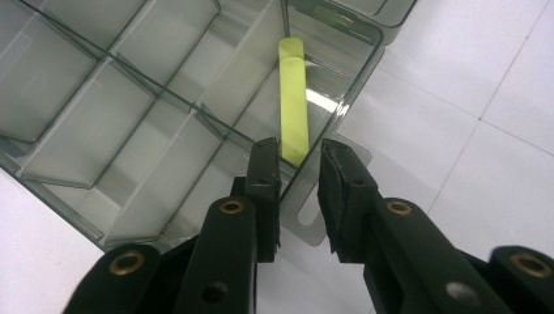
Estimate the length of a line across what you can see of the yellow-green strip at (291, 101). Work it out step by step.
Real span ≈ 1.3 cm
Edge pixels: (280, 102), (307, 101)
Span in the image = √((307 − 280)² + (102 − 101)²) = 27 px
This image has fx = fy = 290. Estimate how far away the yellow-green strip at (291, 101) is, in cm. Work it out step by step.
Depth = focal length × real span ÷ span in the image = 290 × 1.3 ÷ 27 = 14.0 cm
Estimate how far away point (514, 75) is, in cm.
14.2
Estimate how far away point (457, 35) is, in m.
0.15
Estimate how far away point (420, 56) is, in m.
0.15
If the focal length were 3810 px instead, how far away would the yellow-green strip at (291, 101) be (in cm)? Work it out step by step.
Depth = focal length × real span ÷ span in the image = 3810 × 1.3 ÷ 27 = 183.4 cm
